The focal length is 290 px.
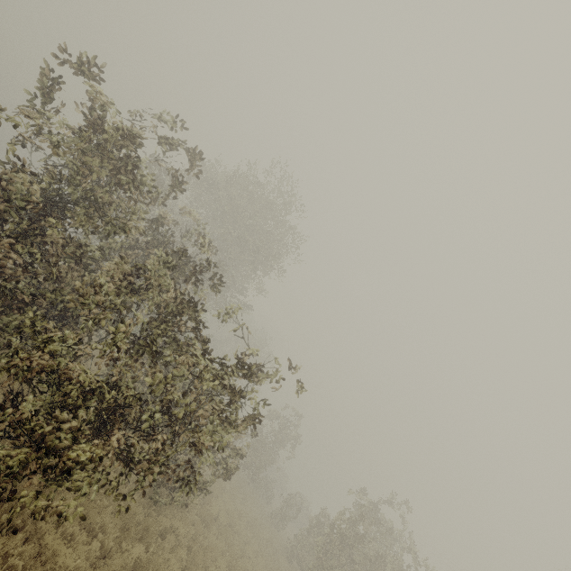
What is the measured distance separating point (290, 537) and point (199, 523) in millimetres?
19897

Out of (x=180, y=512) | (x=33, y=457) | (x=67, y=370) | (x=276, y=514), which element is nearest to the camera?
(x=33, y=457)

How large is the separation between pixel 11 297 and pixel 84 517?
18.0ft

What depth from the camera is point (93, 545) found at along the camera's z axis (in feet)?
21.3

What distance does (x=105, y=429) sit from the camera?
5.80 m

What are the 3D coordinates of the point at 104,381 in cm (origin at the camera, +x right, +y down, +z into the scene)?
(-366, 194, 584)

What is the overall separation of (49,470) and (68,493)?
388cm

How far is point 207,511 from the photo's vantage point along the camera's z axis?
13.7 metres

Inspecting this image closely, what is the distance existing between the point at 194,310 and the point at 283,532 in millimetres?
26291

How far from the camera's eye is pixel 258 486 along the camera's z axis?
2660 cm

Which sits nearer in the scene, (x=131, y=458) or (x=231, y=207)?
(x=131, y=458)

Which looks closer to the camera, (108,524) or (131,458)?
(131,458)

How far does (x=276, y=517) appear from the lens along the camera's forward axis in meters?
23.3

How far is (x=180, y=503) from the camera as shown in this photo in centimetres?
984

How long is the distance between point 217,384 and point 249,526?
56.7ft

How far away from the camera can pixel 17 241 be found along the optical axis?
6.06 meters

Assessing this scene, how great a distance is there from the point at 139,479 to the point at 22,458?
68.9 inches

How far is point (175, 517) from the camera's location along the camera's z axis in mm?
10715

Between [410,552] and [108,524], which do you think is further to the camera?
[410,552]

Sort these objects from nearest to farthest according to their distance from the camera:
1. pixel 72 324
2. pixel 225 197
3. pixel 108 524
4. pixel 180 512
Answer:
pixel 108 524 < pixel 72 324 < pixel 180 512 < pixel 225 197

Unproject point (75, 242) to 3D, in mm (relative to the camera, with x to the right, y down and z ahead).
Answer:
(-5157, -1049, 7054)

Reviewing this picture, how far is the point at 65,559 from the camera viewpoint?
526cm

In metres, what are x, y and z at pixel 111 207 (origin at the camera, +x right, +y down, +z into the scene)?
(-4.33, -1.93, 7.14)
